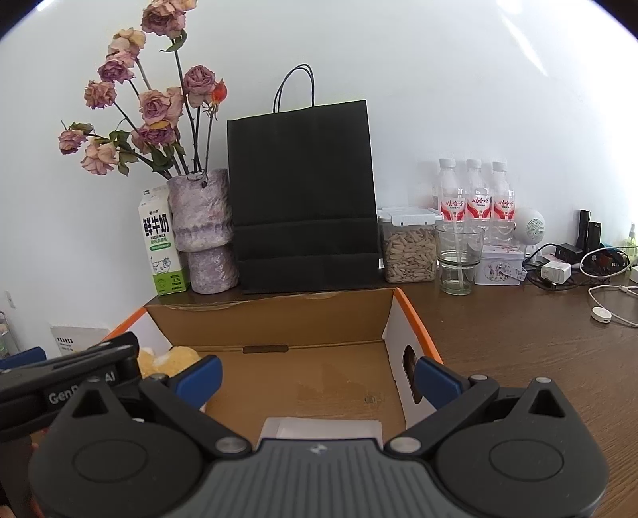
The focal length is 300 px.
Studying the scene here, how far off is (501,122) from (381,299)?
514 millimetres

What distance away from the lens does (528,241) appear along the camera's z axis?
0.513 meters

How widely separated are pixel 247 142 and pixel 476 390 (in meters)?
0.513

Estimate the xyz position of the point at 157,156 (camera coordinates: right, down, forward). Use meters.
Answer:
(-0.310, -0.251, 0.465)

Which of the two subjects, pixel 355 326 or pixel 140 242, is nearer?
pixel 355 326

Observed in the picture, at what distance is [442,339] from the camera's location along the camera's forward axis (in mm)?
347

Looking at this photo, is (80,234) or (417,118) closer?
(417,118)

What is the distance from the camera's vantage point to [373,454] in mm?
53

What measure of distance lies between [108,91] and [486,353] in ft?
2.414

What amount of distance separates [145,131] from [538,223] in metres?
0.759

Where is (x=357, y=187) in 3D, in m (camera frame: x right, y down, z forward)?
(0.061, -0.164, 0.462)

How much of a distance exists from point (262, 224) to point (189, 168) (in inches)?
7.01

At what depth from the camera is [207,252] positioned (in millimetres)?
541

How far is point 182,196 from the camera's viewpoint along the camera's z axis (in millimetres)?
485

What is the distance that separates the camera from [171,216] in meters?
0.543

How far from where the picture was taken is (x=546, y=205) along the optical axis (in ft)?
1.737

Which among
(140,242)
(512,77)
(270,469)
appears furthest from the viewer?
(140,242)

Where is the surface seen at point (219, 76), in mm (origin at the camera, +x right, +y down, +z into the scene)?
(-219, -459, 497)

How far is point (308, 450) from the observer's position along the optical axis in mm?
54

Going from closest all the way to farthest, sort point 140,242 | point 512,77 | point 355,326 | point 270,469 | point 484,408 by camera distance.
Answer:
1. point 270,469
2. point 484,408
3. point 355,326
4. point 512,77
5. point 140,242

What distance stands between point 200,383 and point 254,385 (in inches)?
8.27

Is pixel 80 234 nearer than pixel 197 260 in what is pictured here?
No

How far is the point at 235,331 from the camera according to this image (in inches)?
14.10
